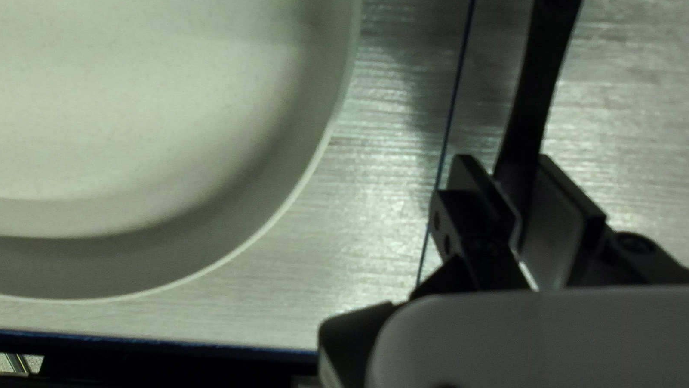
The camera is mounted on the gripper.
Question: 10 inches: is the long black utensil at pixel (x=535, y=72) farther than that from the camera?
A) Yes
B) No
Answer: B

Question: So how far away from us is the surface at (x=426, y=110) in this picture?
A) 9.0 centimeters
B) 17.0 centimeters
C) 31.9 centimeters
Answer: B

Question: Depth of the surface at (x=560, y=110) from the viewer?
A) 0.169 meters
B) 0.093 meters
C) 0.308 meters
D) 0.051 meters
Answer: A

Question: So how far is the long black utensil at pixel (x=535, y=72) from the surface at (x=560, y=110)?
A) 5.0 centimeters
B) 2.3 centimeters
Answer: A

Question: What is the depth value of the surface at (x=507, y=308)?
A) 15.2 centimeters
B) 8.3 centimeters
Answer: B

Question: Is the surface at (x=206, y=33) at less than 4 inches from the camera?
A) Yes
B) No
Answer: B

